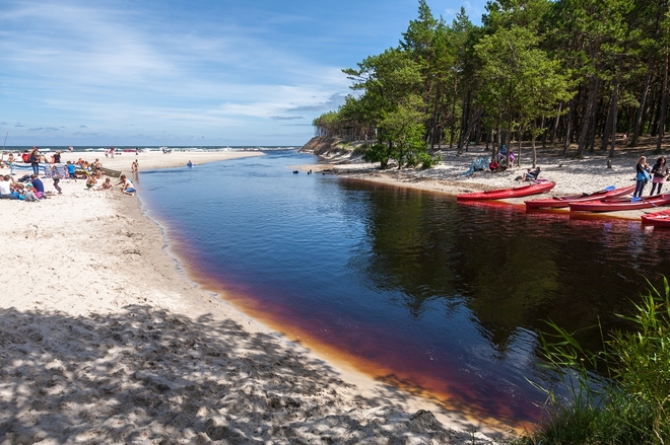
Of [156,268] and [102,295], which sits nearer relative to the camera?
[102,295]

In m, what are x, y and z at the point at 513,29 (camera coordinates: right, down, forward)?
(15.28, -16.55, 32.00)

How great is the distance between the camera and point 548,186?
87.4 ft

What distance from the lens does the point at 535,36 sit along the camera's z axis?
34156 mm

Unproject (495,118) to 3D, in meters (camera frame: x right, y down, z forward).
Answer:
(16.07, -10.44, 37.25)

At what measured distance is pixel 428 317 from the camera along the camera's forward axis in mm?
9680

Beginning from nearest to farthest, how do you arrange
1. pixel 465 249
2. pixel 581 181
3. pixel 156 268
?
pixel 156 268 → pixel 465 249 → pixel 581 181

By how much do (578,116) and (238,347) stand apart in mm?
55299

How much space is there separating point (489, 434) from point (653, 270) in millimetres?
11541

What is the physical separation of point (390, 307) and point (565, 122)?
49167mm

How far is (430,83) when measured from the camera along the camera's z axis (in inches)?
2009

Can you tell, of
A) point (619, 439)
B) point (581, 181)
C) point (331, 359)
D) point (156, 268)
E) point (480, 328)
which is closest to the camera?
point (619, 439)

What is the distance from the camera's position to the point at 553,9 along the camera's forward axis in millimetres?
35406

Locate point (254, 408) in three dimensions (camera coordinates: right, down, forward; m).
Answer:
(-1.02, 2.36, 4.73)

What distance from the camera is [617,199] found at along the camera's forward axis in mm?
22047

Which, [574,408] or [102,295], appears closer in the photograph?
[574,408]

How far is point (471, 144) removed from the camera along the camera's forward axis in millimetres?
60750

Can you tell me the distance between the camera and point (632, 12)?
29.7 meters

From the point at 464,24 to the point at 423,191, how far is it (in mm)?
30071

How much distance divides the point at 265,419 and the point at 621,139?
54.9 metres

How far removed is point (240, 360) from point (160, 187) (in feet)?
114

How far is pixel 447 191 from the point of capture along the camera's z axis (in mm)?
32531

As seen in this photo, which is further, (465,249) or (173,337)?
(465,249)
